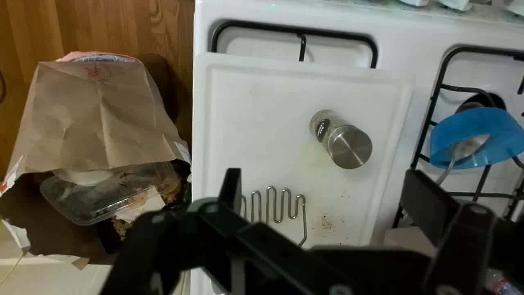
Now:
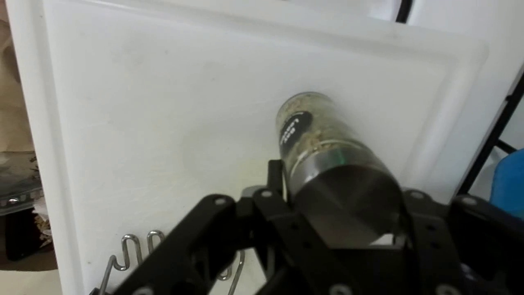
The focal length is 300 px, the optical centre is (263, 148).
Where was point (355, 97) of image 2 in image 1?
[357, 105]
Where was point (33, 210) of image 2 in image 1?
[115, 218]
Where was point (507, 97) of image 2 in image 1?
[430, 98]
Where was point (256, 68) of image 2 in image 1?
[310, 95]
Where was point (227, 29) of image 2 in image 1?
[297, 79]
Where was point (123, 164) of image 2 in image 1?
[240, 152]
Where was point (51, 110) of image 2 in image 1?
[206, 126]
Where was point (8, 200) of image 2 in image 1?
[96, 212]
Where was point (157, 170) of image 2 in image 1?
[258, 154]
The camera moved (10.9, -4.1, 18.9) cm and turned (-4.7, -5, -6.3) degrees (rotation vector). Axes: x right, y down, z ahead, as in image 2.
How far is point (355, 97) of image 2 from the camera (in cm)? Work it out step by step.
Same point in image 1: (357, 105)
Lens distortion: small
Without the rotation = (357, 105) rotated by (4.7, 5, 6.3) degrees = (394, 90)
Disparity in x = 394 - 355 = 39 px
Pixels from centre = 394 - 263 = 131 px
Depth = (focal length * move right - pixels from centre * move ahead) / disparity = (300 * 10.9 - 131 * 18.9) / 39 = (3270 - 2475.9) / 39 = 794.1 / 39 = 20.4 cm
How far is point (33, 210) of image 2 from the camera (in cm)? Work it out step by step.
Same point in image 1: (115, 218)
Lens distortion: small
Without the rotation = (115, 218) rotated by (4.7, 5, 6.3) degrees = (143, 176)
Disparity in x = 143 - 33 = 110 px
Pixels from centre = 143 - 263 = -120 px
Depth = (focal length * move right - pixels from centre * move ahead) / disparity = (300 * 10.9 - (-120) * 18.9) / 110 = (3270 - (-2268)) / 110 = 5538 / 110 = 50.3 cm
